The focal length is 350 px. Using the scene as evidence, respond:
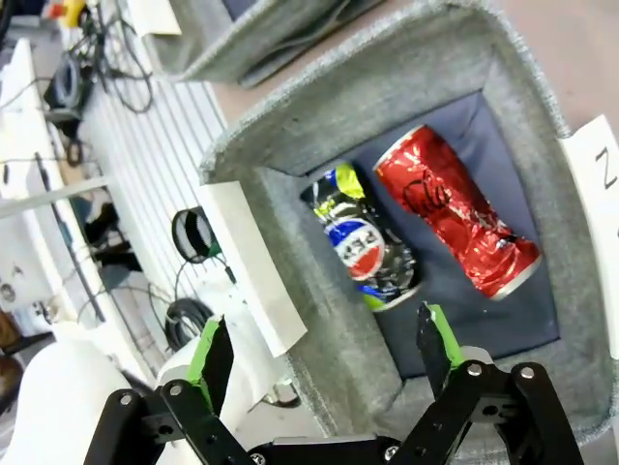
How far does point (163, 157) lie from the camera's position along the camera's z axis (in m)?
0.596

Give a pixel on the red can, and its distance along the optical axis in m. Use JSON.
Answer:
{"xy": [454, 210], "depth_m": 0.212}

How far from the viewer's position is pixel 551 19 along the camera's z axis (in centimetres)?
17.8

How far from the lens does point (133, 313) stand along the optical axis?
0.709 meters

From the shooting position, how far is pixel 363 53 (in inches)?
6.99

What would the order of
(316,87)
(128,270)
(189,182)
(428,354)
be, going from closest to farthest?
1. (428,354)
2. (316,87)
3. (189,182)
4. (128,270)

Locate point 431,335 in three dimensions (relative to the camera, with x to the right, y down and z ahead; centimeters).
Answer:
(4.6, 3.6, 12.4)

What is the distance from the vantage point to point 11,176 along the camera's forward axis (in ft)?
2.567

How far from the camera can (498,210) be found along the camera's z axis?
0.239 meters

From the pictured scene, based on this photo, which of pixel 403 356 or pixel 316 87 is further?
pixel 403 356

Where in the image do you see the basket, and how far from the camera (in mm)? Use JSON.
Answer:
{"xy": [388, 88], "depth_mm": 228}

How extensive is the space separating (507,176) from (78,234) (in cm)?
78.0

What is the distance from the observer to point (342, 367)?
0.967ft

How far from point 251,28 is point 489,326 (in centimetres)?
29.2

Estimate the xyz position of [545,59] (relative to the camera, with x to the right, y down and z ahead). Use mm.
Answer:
(172, -131, 192)

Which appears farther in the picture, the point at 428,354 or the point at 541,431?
the point at 428,354

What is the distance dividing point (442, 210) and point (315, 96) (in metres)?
0.114

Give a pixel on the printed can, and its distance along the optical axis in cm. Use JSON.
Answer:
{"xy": [363, 237], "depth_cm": 25.6}

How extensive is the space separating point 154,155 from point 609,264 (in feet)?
2.209

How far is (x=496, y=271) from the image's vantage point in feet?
0.679
